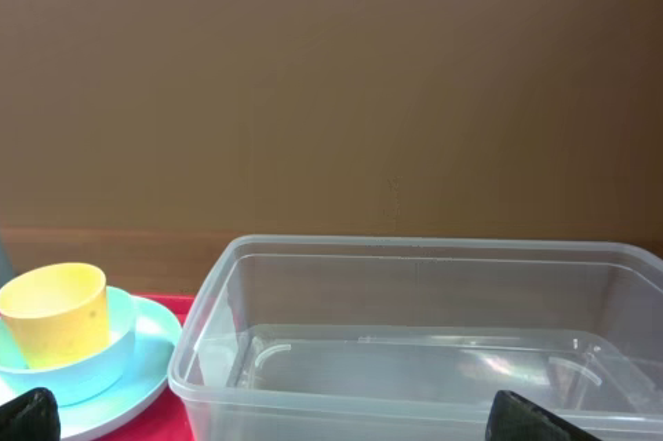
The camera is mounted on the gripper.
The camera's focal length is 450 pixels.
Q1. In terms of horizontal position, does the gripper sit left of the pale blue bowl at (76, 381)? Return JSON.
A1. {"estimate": false}

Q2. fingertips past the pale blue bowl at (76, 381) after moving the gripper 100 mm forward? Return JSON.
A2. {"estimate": false}

